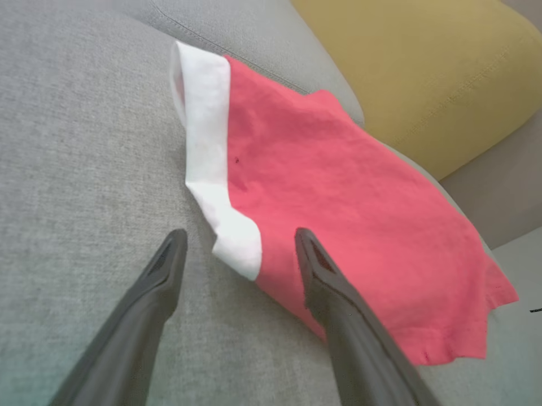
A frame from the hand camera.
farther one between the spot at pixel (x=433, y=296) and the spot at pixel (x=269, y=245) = the spot at pixel (x=433, y=296)
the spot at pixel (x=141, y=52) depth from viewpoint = 192 mm
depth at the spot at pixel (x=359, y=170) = 163 mm
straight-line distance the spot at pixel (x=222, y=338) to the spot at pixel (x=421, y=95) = 728 mm
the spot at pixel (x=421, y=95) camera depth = 666 mm
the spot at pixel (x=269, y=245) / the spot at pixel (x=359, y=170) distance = 82 mm
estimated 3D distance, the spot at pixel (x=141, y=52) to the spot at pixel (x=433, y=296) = 241 mm
